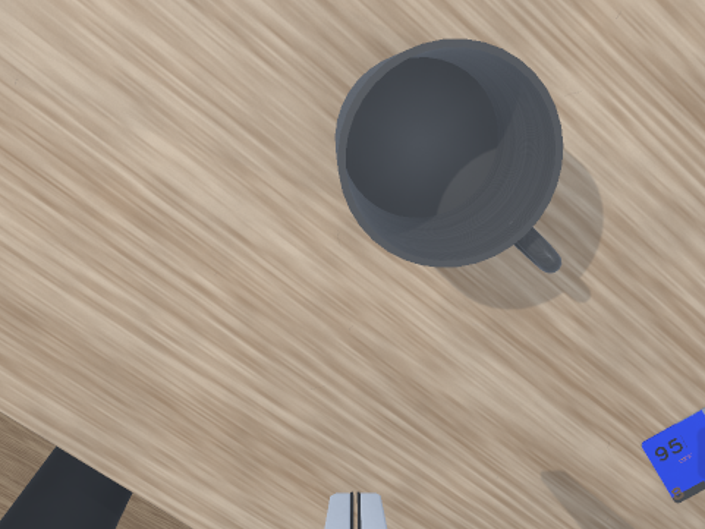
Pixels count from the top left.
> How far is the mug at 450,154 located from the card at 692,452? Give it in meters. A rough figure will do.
About 0.24 meters
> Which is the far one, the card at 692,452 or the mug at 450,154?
The card
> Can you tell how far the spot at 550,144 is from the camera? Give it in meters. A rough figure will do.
About 0.24 meters
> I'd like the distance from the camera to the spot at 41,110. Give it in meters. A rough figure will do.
About 0.31 meters
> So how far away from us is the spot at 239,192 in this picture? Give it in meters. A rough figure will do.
About 0.33 meters
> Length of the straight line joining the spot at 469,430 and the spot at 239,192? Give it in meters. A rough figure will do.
About 0.20 meters
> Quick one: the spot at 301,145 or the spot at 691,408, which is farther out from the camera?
The spot at 691,408
